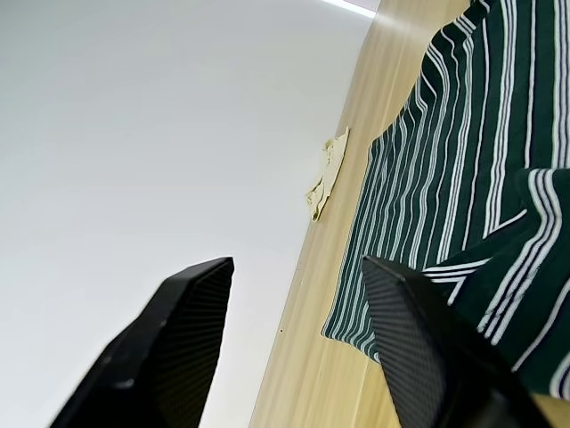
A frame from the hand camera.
the spot at column 279, row 251 depth (from camera): 72cm
the small pale crumpled scrap located at column 326, row 174 depth from viewpoint: 70cm
camera distance the spot at column 544, row 293 minus the spot at column 193, row 291: 3cm
the spot at column 151, row 98 z-depth: 71cm
the spot at column 318, row 260 observed depth: 54cm
the spot at column 341, row 300-the spot at column 254, row 81 closer to camera: the spot at column 341, row 300
